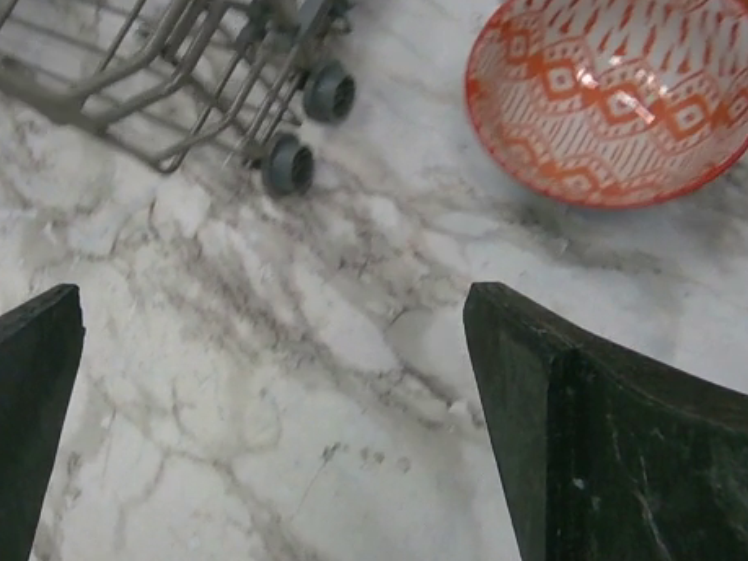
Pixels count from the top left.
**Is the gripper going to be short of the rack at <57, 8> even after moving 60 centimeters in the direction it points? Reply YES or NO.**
NO.

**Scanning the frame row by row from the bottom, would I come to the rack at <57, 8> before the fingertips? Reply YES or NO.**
NO.

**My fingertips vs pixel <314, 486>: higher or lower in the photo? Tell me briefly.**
In the photo, the fingertips appear higher than pixel <314, 486>.

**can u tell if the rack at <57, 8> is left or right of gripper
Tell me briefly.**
Confirmed: left.

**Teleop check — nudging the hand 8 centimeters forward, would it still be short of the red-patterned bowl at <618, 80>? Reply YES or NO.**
YES.

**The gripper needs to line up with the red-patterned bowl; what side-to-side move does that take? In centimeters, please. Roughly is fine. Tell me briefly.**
Just about 16 centimeters right.

